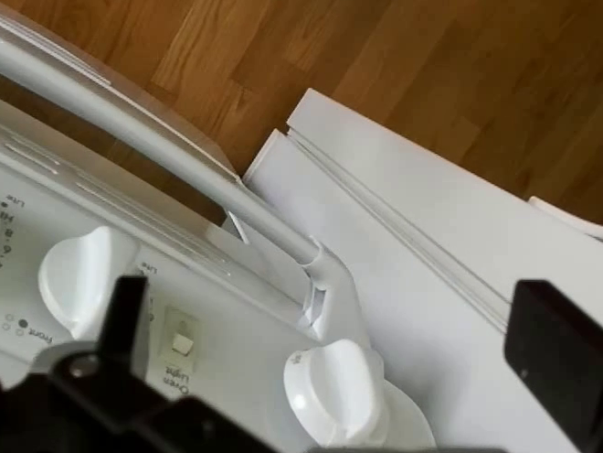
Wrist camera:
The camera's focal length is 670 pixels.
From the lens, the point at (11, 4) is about 39.7 inches away.
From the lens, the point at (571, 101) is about 52.9 inches away.
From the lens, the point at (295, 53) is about 45.9 inches away.
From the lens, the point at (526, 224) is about 22.4 inches away.
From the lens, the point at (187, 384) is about 11.4 inches away.
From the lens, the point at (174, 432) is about 3.5 inches away.
